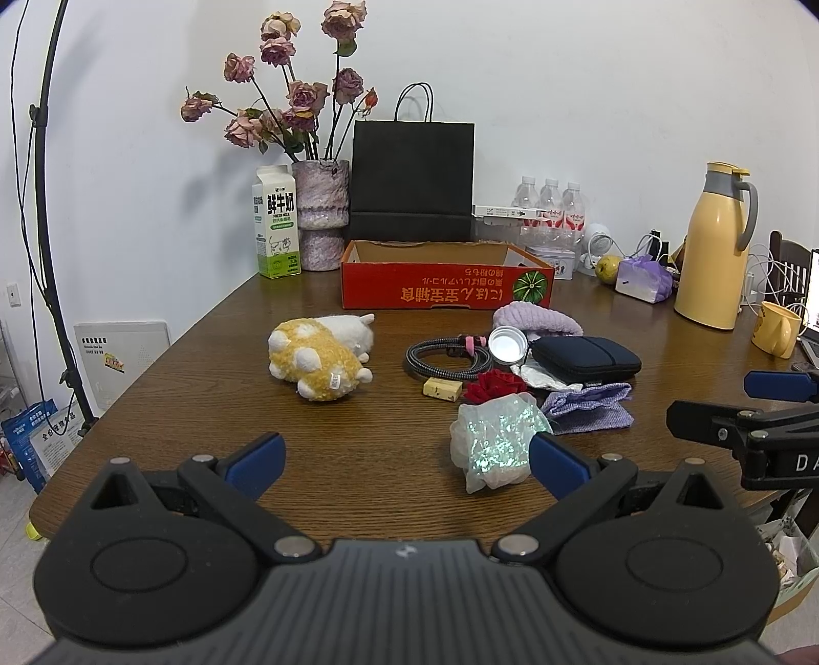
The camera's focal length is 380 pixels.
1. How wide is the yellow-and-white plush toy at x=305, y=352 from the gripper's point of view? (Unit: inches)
around 2.3 in
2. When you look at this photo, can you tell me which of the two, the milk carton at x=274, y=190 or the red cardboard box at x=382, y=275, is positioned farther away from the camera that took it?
the milk carton
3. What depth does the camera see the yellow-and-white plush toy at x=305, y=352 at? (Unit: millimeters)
around 310 mm
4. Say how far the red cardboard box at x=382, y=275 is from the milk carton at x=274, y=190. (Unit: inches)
around 13.3 in
